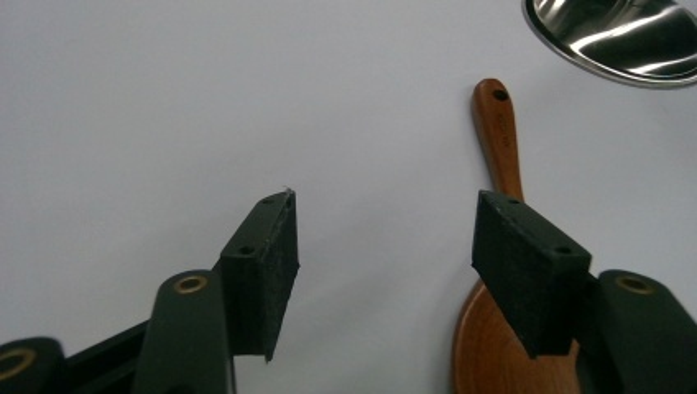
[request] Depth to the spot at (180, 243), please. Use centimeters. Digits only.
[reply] 16.5
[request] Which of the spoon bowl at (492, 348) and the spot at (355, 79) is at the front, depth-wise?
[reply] spoon bowl at (492, 348)
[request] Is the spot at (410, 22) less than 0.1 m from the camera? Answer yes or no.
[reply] No.
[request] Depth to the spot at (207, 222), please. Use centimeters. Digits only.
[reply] 17.1
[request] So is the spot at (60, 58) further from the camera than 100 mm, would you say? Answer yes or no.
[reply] Yes.
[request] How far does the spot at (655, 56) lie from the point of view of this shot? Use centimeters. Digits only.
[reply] 25.4
